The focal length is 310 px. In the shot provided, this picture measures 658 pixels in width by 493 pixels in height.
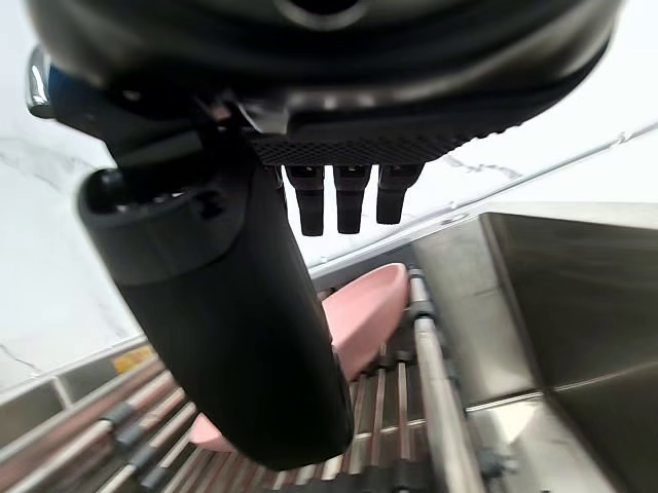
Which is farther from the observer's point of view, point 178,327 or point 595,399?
point 595,399

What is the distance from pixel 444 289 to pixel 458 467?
20.9 cm

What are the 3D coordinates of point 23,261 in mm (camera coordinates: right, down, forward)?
(-639, 27, 630)

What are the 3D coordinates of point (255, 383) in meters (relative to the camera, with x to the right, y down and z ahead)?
(-0.016, 0.028, 0.064)

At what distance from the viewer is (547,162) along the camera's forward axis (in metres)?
0.40

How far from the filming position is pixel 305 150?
0.07 meters

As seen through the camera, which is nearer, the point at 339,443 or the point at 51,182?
the point at 339,443

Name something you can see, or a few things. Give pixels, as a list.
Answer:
- plate (368, 308)

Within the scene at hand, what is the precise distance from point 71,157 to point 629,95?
0.86 m

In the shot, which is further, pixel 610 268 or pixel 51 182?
pixel 51 182

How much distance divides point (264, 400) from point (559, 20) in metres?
0.08

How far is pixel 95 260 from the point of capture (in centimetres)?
59.1

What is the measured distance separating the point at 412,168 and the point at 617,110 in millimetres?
441

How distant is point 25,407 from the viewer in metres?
0.48

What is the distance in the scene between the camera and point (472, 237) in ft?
0.95

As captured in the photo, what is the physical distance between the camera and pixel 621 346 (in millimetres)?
172

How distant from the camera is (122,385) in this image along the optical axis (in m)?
0.26

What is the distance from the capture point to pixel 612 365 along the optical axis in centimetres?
18.6
